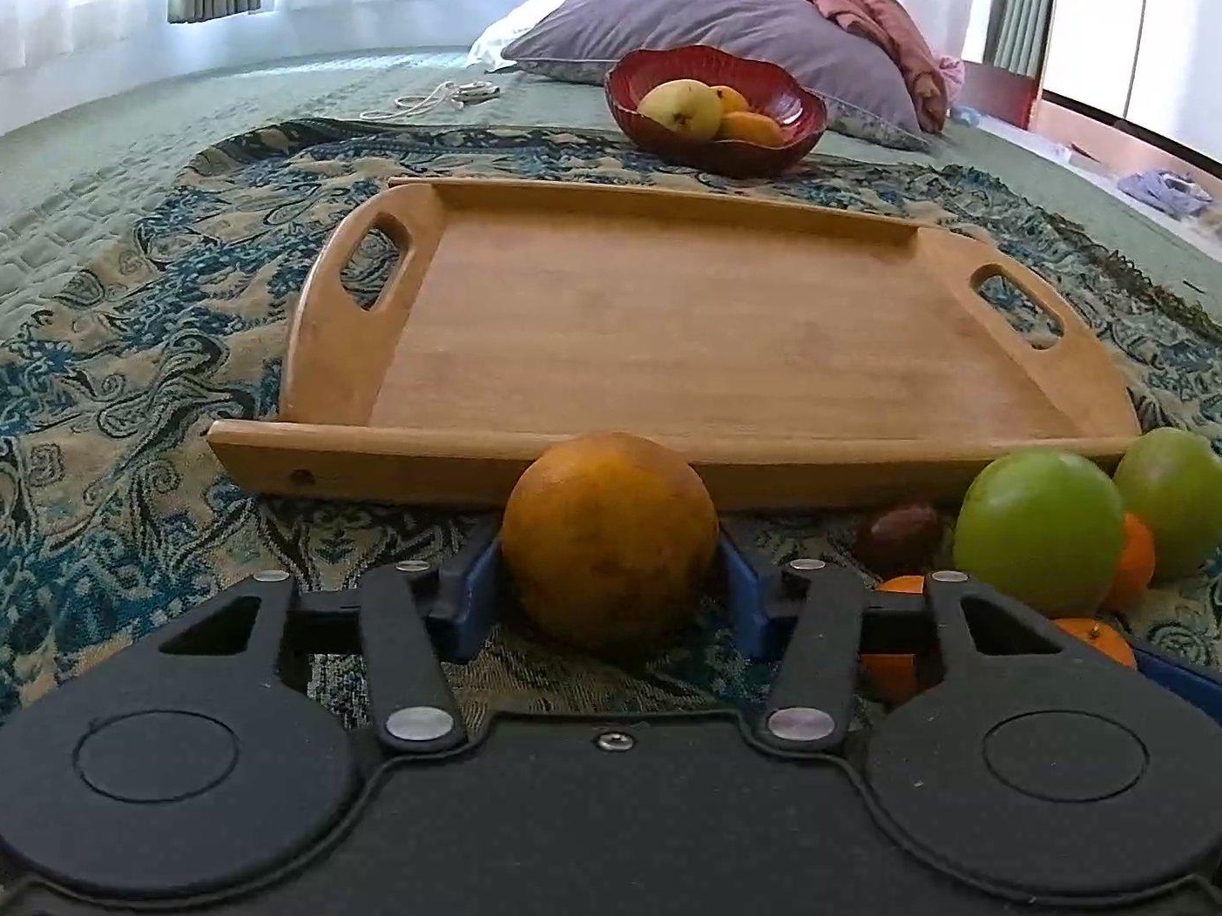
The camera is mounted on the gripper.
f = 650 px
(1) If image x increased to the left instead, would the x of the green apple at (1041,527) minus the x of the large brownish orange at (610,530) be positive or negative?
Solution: negative
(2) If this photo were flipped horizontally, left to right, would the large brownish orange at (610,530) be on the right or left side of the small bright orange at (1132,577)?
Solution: right
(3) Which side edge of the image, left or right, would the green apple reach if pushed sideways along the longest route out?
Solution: left
